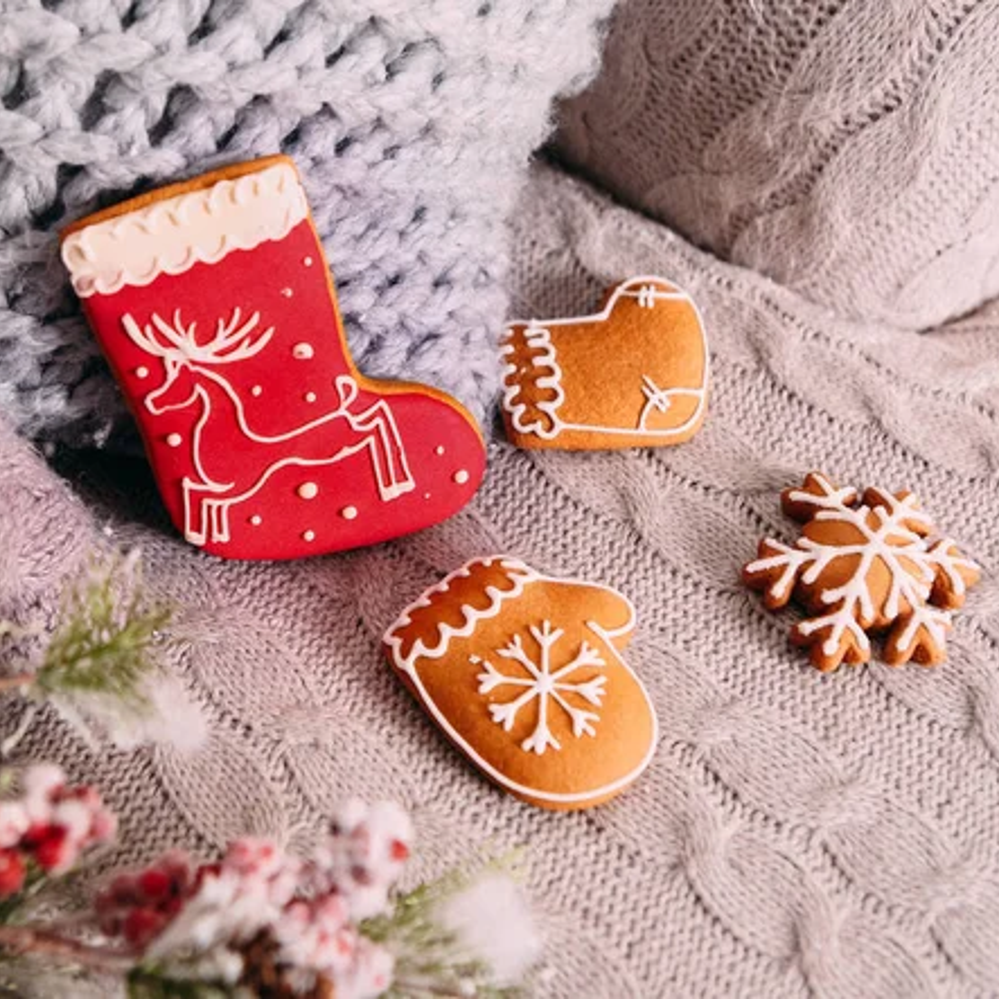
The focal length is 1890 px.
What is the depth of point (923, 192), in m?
0.64
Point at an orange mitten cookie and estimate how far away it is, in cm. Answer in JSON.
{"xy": [528, 679], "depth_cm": 56.3}
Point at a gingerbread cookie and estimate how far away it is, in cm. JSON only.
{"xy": [260, 373], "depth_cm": 56.7}
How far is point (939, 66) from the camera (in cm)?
61.2
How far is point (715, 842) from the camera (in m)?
0.55
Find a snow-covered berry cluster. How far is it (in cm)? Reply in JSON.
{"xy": [32, 830], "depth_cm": 45.3}
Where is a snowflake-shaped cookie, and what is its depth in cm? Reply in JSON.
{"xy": [864, 576], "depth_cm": 58.4}
